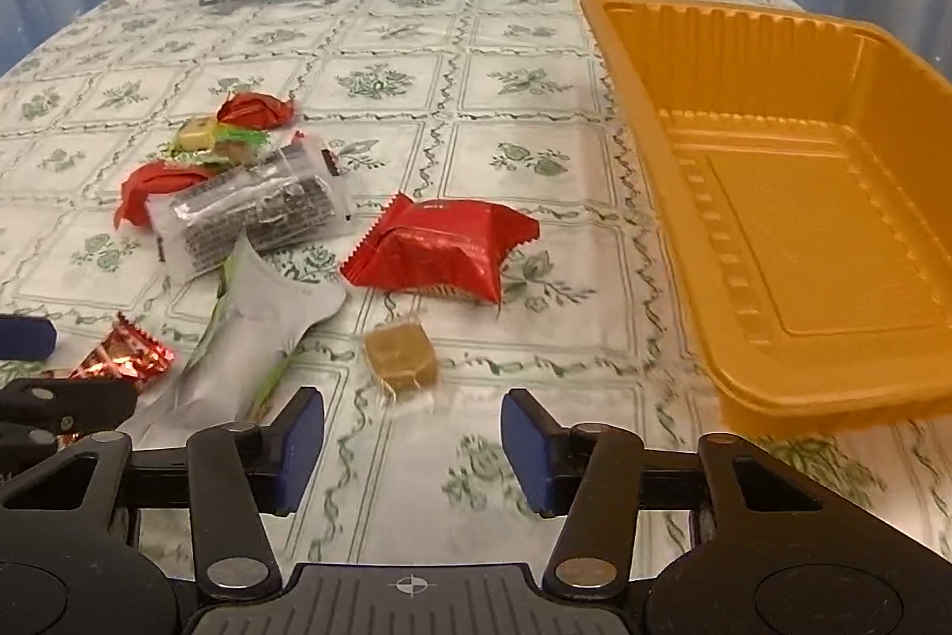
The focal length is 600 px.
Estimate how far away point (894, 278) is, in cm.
20.7
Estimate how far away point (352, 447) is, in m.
0.18
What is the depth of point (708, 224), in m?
0.24
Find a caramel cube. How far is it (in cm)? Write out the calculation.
Position in the image: (401, 355)
Endpoints: (386, 324), (415, 392)
Span in the image = sqrt((415 - 386)**2 + (392 - 324)**2) = 74 px
Physical span ~ 2.5 cm
Depth = focal length * physical span / span in the image = 600 * 2.5 / 74 = 20.3 cm
